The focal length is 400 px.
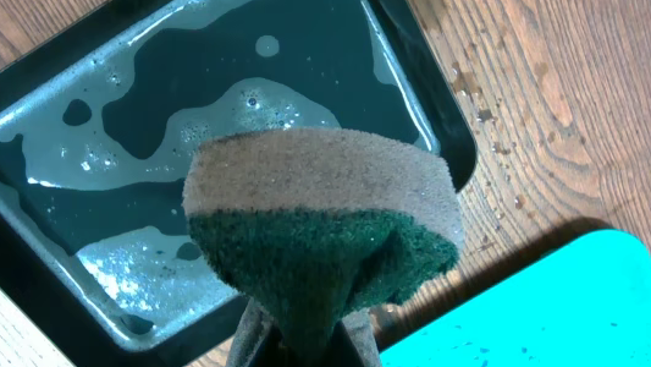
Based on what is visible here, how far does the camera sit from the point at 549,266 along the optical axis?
31.0 cm

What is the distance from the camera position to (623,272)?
323 millimetres

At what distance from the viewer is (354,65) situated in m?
0.251

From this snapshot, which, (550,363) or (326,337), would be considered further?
(550,363)

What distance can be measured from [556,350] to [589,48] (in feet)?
0.772

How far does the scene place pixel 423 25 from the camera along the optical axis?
0.854 feet

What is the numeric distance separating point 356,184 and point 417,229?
15 millimetres

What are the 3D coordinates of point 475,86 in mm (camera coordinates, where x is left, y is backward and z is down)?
(-101, -275, -66)

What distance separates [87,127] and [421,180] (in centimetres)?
22.0

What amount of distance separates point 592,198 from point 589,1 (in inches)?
5.53

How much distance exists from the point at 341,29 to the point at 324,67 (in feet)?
0.081

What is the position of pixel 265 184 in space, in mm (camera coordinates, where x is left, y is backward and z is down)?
(11, -73, 0)

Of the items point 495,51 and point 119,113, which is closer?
point 119,113

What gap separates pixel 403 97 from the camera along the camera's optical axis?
261 millimetres

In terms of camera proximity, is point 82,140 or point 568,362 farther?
point 568,362

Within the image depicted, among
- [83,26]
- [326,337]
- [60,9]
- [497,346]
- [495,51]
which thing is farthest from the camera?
[497,346]

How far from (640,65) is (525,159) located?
10.4cm

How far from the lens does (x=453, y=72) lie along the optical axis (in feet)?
0.887

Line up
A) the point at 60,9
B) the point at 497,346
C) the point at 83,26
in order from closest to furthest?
1. the point at 83,26
2. the point at 60,9
3. the point at 497,346

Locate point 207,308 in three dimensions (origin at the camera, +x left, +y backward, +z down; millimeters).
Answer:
(81, -265, 86)

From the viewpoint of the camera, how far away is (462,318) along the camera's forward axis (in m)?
0.305

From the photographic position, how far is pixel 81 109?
0.225 m

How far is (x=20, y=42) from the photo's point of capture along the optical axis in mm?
217
